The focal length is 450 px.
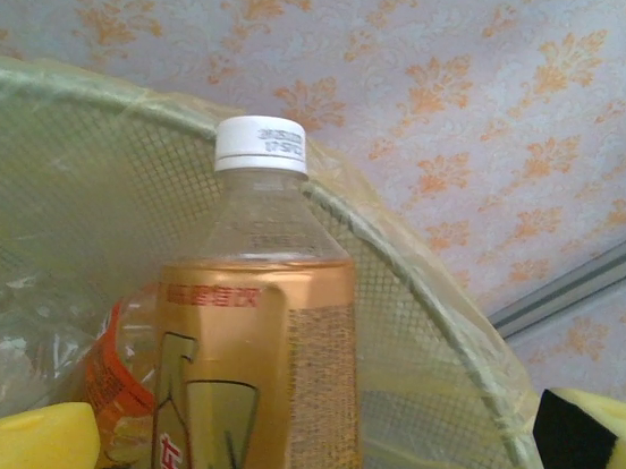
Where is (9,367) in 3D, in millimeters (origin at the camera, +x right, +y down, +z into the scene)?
(-118, 52, 168)

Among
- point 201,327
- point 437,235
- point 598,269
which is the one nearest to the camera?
point 201,327

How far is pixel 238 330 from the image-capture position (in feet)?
0.336

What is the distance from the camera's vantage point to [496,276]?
55.1 centimetres

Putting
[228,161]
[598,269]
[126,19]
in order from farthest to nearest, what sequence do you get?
1. [598,269]
2. [126,19]
3. [228,161]

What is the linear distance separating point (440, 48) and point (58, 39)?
0.249 meters

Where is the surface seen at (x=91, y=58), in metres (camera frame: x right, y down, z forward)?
(-0.145, -0.115, 0.292)

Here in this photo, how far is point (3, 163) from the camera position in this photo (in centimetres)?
13.6

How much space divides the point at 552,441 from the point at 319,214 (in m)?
0.111

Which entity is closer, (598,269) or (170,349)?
(170,349)

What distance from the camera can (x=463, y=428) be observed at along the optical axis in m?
0.163

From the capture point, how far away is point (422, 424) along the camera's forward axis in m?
0.174

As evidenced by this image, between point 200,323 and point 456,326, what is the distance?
107 mm

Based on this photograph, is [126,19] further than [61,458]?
Yes

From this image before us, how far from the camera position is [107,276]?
0.634 ft

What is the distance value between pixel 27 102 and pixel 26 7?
187 millimetres

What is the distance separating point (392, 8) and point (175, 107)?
19.3cm

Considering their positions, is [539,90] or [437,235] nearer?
[539,90]

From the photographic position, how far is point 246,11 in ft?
0.915

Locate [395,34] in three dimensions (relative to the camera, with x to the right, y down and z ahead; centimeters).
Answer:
(5.4, -13.3, 30.0)

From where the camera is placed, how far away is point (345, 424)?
0.111 metres

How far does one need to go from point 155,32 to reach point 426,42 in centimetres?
17.8

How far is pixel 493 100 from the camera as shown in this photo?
0.348 m
